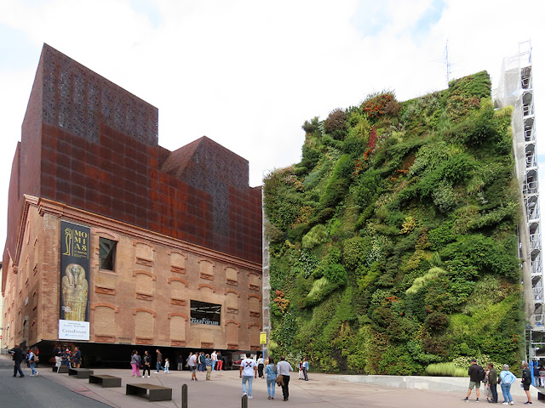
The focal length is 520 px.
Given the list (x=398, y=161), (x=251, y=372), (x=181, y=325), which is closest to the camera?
(x=251, y=372)

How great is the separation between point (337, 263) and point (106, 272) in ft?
49.6

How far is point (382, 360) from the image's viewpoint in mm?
30500

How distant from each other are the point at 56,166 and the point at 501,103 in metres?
28.5

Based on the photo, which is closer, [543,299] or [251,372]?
[251,372]

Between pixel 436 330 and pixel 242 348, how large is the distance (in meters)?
21.3

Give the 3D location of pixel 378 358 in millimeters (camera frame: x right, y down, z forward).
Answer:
(6278, 9152, 30719)

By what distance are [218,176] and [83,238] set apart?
643 inches

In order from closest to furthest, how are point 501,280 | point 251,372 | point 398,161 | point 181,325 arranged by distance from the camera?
1. point 251,372
2. point 501,280
3. point 398,161
4. point 181,325

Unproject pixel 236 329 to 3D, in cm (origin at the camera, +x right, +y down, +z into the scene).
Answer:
(-317, 1100, 4544)

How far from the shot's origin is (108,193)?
115ft

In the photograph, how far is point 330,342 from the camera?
3312 centimetres

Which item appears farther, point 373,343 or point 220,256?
point 220,256

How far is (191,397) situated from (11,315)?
36.9 m

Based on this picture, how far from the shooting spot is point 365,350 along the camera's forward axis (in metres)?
31.3

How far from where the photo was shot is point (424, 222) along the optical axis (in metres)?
31.4

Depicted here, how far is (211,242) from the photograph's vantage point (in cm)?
4416

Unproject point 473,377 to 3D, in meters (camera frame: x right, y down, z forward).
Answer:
(7.91, 6.87, 20.47)

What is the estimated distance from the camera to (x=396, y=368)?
29875 mm

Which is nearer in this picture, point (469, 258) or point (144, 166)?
point (469, 258)

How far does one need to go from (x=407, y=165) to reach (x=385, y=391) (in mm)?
14271

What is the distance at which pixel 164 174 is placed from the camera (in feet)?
132

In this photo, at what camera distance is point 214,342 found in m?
42.7
